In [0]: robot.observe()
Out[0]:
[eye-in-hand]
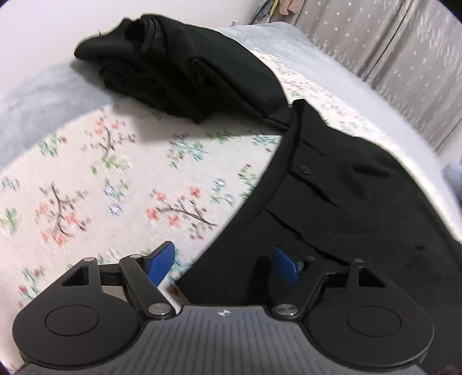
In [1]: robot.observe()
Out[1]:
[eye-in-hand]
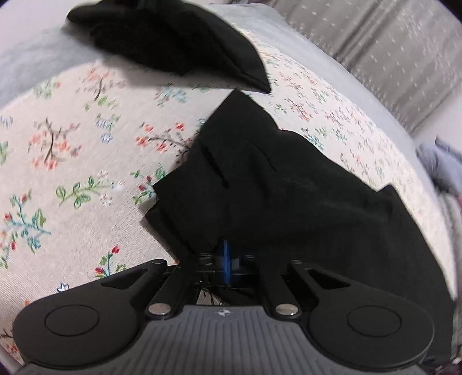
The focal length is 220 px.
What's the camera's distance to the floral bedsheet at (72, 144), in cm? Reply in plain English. The z-distance from the camera to the floral bedsheet at (72, 144) is 12.6 cm.
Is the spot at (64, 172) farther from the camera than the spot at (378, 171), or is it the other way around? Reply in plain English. Between the spot at (64, 172) and the spot at (378, 171), the object deeper in the scene is the spot at (378, 171).
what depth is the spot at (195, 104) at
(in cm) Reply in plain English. The camera's distance to the spot at (195, 104) comes out to 20.8 cm.
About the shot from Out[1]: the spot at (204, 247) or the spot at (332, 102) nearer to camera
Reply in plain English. Between the spot at (332, 102) and the spot at (204, 247), the nearer to the camera turns out to be the spot at (204, 247).
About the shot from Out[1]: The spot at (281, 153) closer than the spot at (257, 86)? yes
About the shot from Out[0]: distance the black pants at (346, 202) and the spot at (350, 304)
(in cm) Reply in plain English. The segment joining the black pants at (346, 202) and the spot at (350, 304) has a length of 19.8 cm.
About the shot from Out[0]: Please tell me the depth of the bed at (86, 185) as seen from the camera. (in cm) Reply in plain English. The photo places the bed at (86, 185) at a depth of 14.5 cm.
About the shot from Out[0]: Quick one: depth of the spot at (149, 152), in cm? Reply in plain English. The scene depth at the spot at (149, 152) is 18.6 cm.
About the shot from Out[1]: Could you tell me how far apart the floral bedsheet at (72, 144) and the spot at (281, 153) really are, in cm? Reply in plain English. A string stretched from the floral bedsheet at (72, 144) to the spot at (281, 153) would measure 18.4 cm.
